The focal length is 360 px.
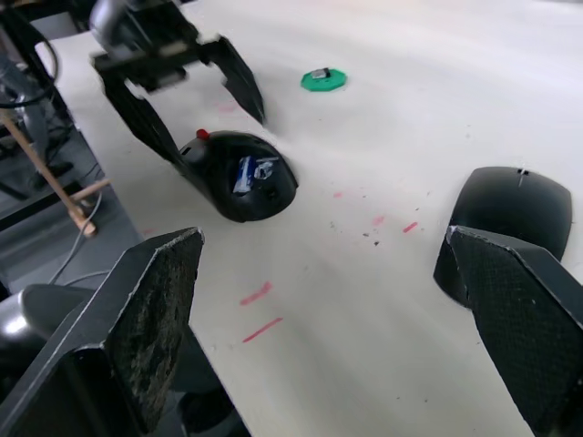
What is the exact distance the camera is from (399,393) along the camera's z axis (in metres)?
0.144

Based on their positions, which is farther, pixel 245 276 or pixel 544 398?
pixel 245 276

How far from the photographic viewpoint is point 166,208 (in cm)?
25.4

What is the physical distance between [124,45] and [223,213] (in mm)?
136

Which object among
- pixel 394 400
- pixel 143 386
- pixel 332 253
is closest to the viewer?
pixel 143 386

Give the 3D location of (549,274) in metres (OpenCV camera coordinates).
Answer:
(0.050, 0.012, 0.068)

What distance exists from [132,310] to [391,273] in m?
0.152

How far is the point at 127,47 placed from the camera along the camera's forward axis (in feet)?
0.798

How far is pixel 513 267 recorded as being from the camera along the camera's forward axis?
74 mm

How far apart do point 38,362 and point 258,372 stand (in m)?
0.120

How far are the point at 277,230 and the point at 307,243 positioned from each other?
0.074 feet

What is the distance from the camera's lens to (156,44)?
0.789 feet

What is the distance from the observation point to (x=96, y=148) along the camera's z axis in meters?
0.332

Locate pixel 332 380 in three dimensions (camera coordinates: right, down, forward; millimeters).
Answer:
(18, 71, 153)

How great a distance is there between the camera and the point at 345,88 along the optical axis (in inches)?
13.71

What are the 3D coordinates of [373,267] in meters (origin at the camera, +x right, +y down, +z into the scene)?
(0.045, 0.028, 0.194)

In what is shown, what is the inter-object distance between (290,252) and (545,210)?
13.6cm

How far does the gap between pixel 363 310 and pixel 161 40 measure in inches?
8.63

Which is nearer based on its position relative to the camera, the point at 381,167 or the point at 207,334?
the point at 207,334

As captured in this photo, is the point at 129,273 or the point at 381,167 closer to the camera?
the point at 129,273

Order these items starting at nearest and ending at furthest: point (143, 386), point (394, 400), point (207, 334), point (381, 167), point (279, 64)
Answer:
point (143, 386) < point (394, 400) < point (207, 334) < point (381, 167) < point (279, 64)

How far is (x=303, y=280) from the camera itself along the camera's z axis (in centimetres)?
19.4

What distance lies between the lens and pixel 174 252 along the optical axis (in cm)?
8.1
